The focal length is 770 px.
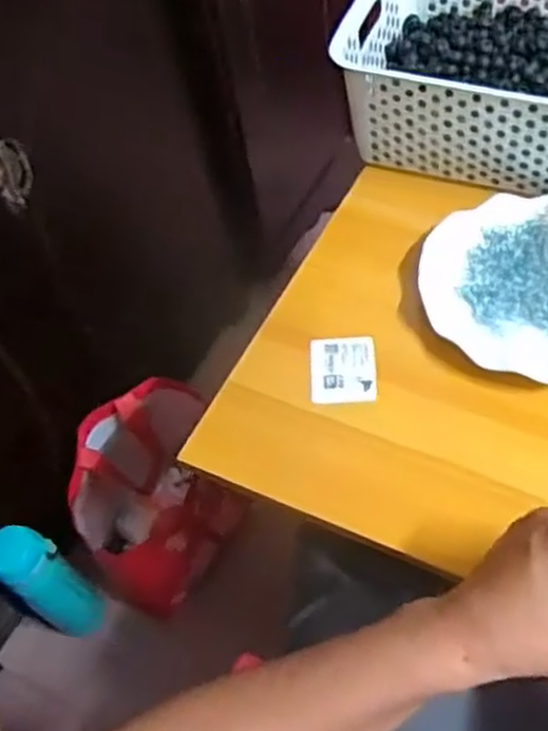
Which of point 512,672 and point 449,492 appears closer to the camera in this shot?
point 512,672

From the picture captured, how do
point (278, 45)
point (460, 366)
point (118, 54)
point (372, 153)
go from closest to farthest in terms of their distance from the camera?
point (460, 366)
point (372, 153)
point (118, 54)
point (278, 45)

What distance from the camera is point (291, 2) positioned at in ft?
3.24

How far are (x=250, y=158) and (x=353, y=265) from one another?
44.4 cm

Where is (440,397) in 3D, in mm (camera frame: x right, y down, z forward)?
(126, 25, 567)

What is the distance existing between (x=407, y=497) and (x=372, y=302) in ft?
0.59

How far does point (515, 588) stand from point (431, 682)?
63mm

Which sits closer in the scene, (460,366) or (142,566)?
(460,366)

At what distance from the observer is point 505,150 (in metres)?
0.63

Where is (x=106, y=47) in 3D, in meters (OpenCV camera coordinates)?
(-0.170, -0.327, 0.818)

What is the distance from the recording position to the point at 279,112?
1.05m

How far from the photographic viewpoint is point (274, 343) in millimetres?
611

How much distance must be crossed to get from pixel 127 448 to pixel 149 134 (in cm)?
37.6

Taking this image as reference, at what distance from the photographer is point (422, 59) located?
0.72 metres

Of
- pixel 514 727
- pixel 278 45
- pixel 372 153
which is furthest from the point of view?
pixel 278 45

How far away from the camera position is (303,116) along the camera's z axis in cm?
110.7

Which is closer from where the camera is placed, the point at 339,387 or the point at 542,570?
the point at 542,570

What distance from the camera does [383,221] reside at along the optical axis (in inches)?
26.83

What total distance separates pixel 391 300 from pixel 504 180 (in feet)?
0.51

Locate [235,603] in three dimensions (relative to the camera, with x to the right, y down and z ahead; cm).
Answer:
(-4.9, 32.7, 106.4)

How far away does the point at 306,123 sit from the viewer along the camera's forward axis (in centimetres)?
111.7

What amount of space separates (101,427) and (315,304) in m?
0.40

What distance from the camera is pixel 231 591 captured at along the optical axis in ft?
3.51
